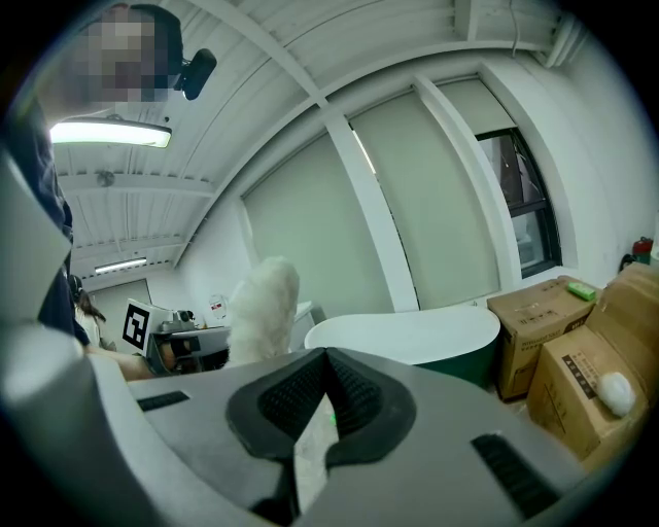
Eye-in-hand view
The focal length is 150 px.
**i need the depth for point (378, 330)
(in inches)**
Depth: 48.1 in.

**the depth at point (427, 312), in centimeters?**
It's 106.3 cm away.

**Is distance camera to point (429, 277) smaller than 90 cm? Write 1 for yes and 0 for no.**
0

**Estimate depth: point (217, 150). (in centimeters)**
Roughly 130.2 cm from the viewpoint.

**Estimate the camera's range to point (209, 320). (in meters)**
About 2.670 m from the camera.

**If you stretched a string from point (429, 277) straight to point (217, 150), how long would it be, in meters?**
It's about 2.571 m.

